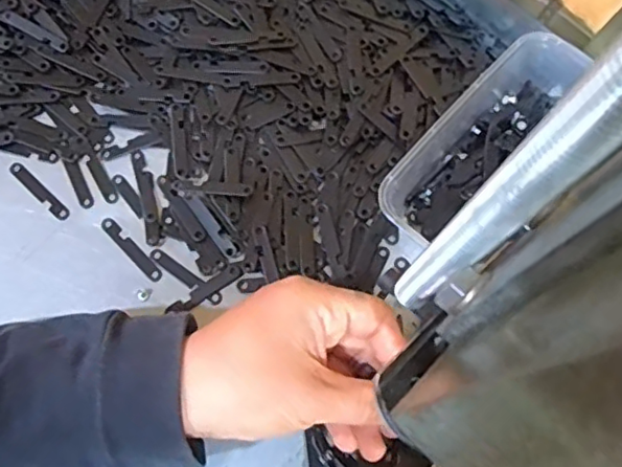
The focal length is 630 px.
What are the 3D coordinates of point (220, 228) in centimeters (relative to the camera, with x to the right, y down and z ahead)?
(-5.7, -0.3, 38.4)

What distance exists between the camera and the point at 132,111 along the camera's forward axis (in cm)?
40.8

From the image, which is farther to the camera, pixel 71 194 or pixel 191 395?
pixel 71 194

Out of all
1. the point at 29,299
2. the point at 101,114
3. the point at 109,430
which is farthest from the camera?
the point at 101,114

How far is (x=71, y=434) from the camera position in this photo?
10.21 inches

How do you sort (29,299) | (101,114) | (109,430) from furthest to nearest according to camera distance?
(101,114) > (29,299) > (109,430)

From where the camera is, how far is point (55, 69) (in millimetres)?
410

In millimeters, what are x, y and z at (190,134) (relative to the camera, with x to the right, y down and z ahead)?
(-79, -64, 404)

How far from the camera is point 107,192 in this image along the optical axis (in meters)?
0.39

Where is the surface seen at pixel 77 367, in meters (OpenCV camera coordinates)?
(-0.105, 0.060, 0.272)

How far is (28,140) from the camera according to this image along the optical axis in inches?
15.66

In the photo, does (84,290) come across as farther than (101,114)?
No

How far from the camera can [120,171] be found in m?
0.40

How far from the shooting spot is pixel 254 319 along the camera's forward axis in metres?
0.28

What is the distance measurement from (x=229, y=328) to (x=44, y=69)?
244 millimetres

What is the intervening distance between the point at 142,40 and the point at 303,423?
28.2cm

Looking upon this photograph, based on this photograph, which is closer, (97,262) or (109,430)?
(109,430)

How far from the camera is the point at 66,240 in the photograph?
0.38 meters

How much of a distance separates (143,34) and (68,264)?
0.17m

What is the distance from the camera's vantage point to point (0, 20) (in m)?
0.41

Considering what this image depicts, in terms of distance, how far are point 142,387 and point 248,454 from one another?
0.10 meters

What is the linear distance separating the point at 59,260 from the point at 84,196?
4.3 centimetres

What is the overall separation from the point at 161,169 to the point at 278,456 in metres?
0.19
